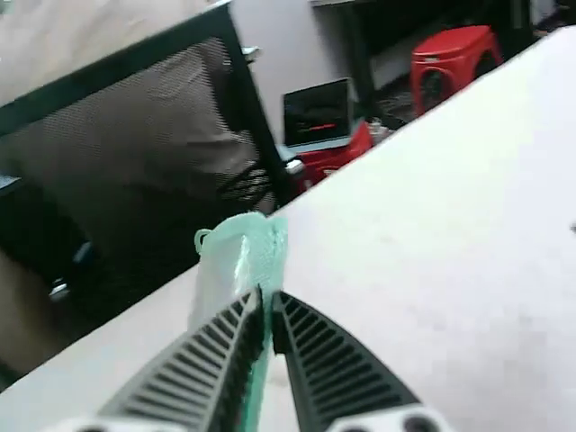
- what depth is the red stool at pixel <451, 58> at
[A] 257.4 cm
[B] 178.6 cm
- [B] 178.6 cm
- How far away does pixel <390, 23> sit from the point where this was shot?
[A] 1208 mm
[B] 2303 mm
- [B] 2303 mm
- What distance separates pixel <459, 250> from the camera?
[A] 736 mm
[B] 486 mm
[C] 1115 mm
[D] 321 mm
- [D] 321 mm
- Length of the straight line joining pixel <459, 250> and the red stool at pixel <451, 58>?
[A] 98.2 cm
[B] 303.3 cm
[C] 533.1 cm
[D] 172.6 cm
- [D] 172.6 cm
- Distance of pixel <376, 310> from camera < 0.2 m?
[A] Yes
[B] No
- [B] No
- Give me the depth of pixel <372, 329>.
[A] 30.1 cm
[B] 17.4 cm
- [A] 30.1 cm
